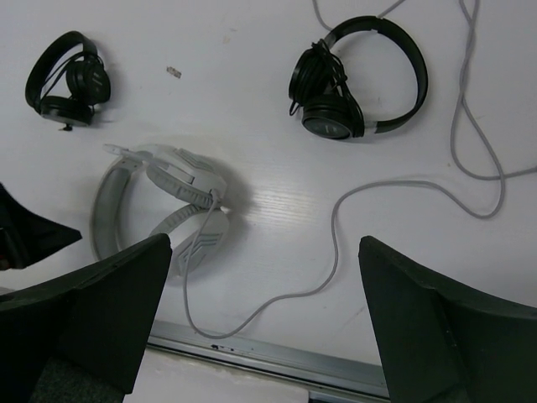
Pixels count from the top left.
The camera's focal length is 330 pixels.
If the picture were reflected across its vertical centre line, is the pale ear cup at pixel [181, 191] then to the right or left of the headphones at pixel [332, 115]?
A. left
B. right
B
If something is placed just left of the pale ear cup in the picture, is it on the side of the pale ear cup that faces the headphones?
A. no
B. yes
A
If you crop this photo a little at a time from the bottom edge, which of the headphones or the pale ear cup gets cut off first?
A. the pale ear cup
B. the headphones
A
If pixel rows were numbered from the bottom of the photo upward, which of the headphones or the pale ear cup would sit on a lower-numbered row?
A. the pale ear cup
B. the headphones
A
